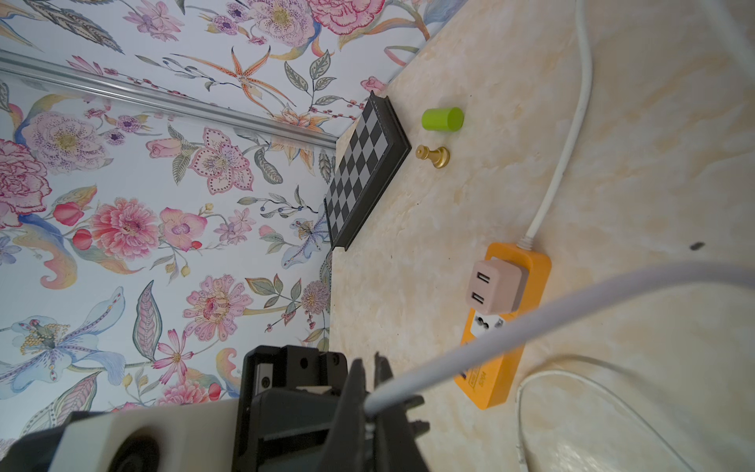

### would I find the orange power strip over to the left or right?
right

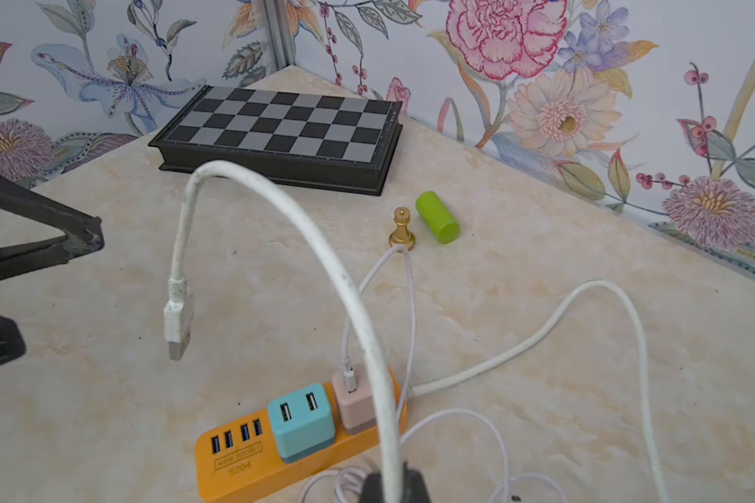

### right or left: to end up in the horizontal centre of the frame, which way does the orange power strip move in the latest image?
right

